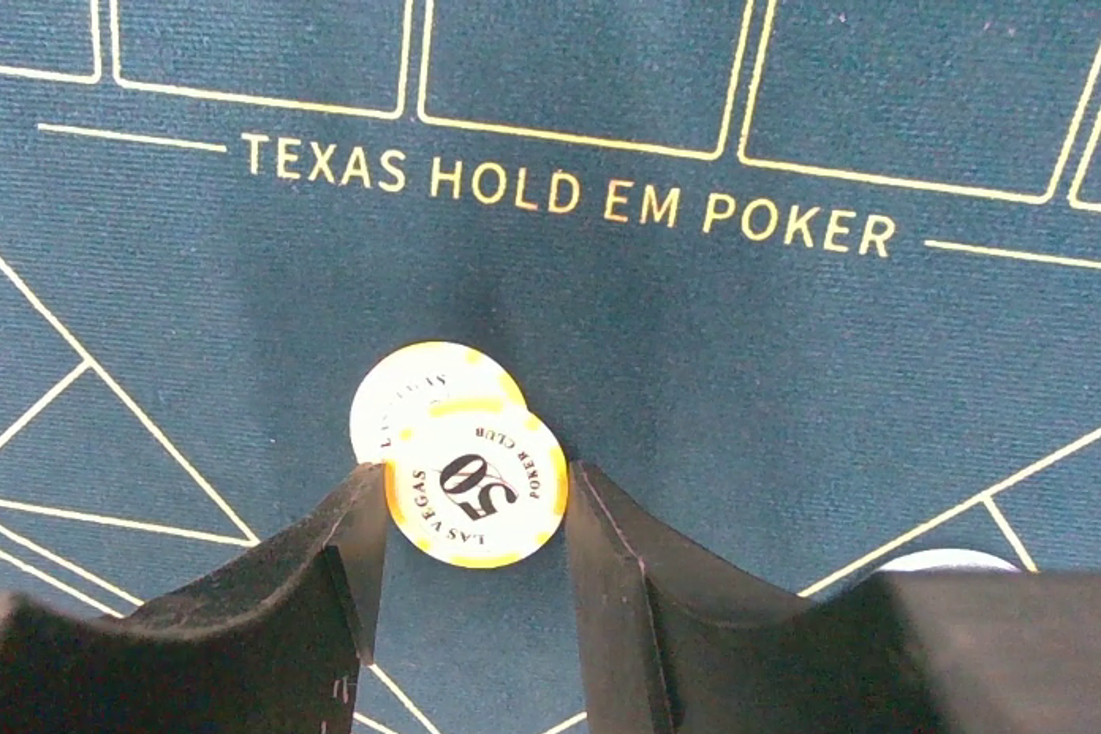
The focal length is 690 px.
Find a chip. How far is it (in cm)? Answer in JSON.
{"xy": [475, 465], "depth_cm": 14.0}
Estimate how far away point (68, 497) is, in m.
0.170
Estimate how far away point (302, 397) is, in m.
0.156
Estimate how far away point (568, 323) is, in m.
0.145
